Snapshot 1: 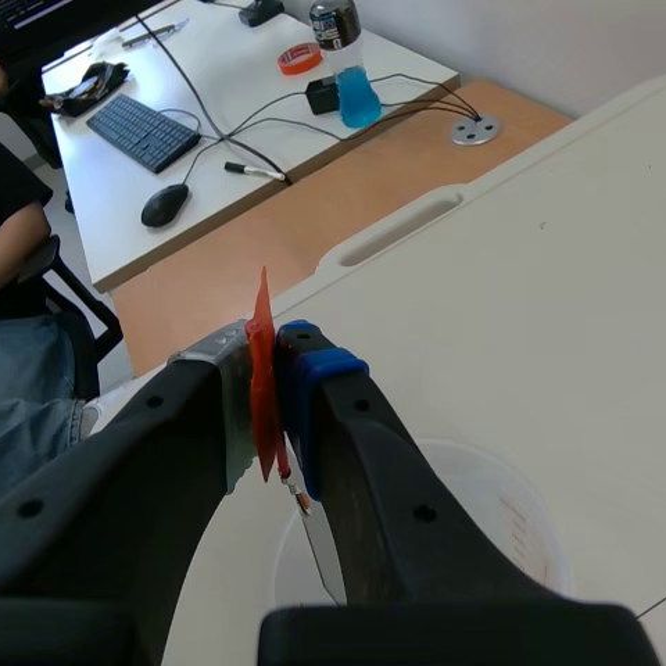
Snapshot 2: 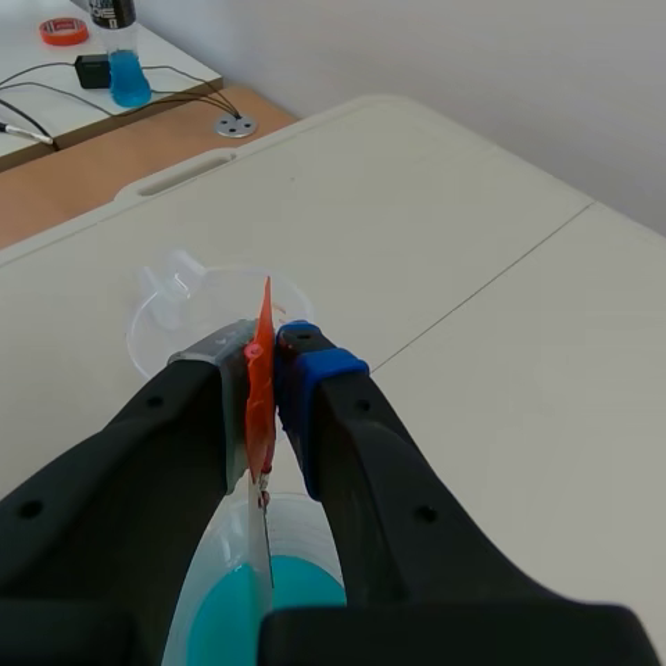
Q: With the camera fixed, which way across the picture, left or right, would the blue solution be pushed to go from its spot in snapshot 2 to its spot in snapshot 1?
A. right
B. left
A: A
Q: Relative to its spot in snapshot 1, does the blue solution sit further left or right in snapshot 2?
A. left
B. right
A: A
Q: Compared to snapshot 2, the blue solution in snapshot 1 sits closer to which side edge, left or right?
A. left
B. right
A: B
